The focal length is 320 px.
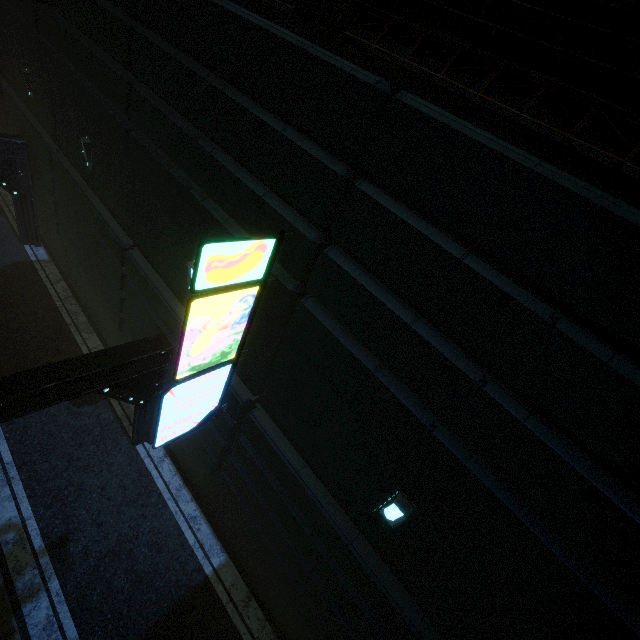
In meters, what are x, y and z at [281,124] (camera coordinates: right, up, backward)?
(-0.54, 2.73, -4.46)

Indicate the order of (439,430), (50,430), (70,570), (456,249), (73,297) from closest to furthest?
(456,249) → (439,430) → (70,570) → (50,430) → (73,297)

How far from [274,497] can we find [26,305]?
1342cm

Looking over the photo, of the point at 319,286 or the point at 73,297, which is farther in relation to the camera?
the point at 73,297

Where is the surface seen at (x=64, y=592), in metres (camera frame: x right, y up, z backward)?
(-6.30, -6.72, -7.89)

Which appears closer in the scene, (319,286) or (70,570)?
(319,286)

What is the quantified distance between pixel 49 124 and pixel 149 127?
26.8 feet

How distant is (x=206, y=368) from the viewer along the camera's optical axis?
560 centimetres

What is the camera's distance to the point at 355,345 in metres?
4.55

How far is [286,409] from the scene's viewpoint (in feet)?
20.5

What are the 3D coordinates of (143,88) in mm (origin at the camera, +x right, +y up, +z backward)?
(-3607, 4731, -6539)

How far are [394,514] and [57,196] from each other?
15181 millimetres

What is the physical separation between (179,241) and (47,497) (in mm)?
8331

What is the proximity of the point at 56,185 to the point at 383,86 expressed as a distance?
44.4 ft

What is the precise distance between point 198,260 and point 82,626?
9801mm

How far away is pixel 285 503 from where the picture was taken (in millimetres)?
6695

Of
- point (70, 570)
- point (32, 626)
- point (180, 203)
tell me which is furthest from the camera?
point (70, 570)

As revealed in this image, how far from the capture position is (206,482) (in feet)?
32.3

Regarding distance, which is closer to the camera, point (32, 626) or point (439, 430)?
point (439, 430)

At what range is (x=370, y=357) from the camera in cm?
446

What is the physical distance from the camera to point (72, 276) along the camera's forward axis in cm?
1425

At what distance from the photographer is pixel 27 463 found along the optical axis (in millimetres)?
9430

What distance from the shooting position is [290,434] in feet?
20.8
